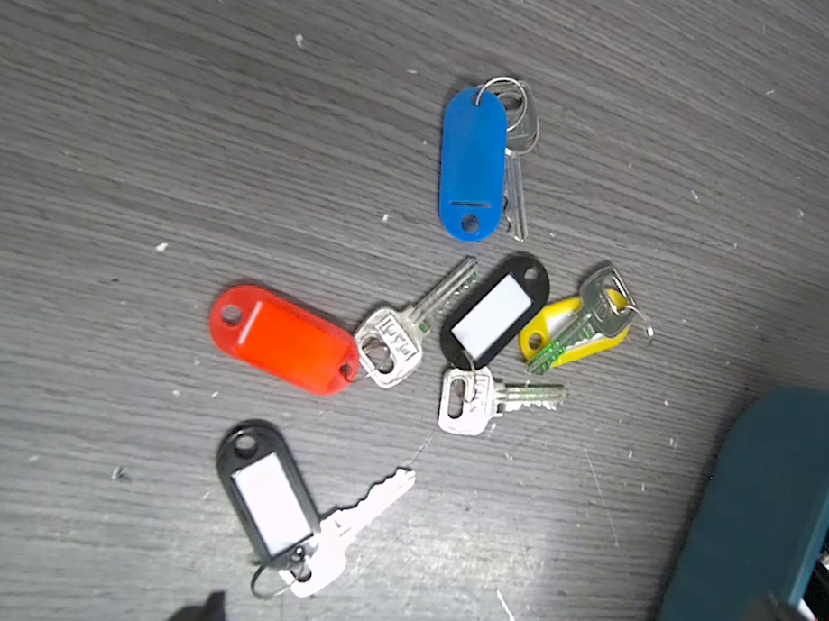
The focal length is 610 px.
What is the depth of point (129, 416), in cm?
18.4
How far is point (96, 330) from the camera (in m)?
0.178
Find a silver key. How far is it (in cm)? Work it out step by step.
Position in the image: (388, 336)
Edges: (363, 370), (474, 259)
Apparent span = sqrt((474 - 363)^2 + (370 - 259)^2) = 157 px
Actual span ≈ 5.3 cm
Depth = focal length * actual span / apparent span = 610 * 5.3 / 157 = 20.6 cm
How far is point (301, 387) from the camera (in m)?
0.199
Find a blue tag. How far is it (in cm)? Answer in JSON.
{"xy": [472, 149], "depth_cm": 20.7}
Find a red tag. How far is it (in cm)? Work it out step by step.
Position in the image: (268, 333)
Edges: (213, 306), (357, 373)
Apparent span = sqrt((357 - 213)^2 + (373 - 306)^2) = 159 px
Actual span ≈ 5.0 cm
Depth = focal length * actual span / apparent span = 610 * 5.0 / 159 = 19.2 cm
